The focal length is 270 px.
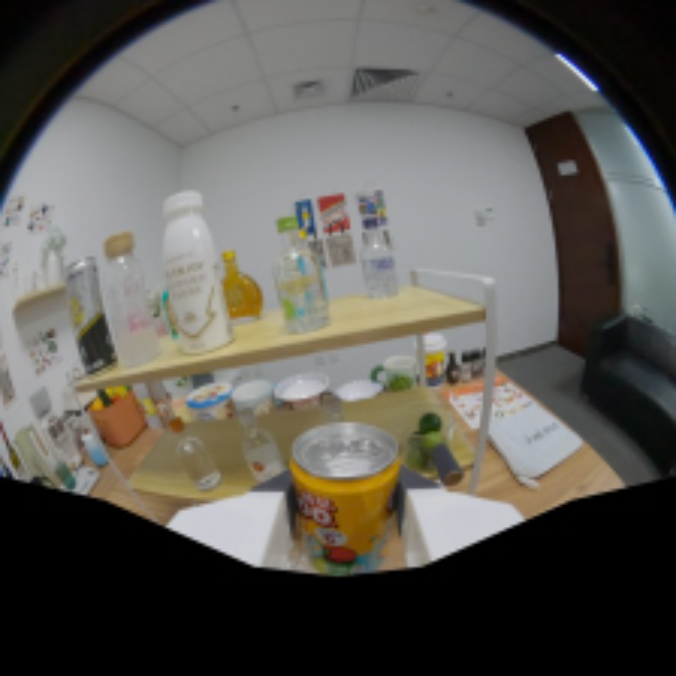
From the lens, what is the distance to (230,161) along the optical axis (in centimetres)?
164.7

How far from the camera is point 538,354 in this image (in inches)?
85.29

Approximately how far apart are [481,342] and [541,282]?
98.0cm

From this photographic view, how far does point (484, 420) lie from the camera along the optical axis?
0.22m

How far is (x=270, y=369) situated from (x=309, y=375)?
1510 millimetres

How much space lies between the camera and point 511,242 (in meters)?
1.92

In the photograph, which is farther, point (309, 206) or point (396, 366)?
point (309, 206)

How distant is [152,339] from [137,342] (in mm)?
20

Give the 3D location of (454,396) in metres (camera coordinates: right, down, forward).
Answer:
(0.307, 0.151, 0.641)

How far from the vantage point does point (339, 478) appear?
88 millimetres

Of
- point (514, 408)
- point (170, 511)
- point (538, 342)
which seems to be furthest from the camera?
point (538, 342)

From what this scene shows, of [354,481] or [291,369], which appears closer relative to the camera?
[354,481]

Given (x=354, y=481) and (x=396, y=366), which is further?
(x=396, y=366)

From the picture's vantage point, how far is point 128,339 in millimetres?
201

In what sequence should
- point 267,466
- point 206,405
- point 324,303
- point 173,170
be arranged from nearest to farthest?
point 324,303 → point 267,466 → point 206,405 → point 173,170

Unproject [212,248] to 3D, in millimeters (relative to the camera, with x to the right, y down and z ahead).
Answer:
(-110, -80, 203)

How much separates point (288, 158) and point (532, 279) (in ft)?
8.13

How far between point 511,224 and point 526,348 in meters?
1.26

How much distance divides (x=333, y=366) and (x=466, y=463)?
1939 millimetres

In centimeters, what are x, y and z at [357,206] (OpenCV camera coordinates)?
(14.7, -101.2, 182.0)

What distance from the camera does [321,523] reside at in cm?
9.1

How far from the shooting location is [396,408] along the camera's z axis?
14.94 inches

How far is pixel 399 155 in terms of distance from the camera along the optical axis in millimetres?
1698
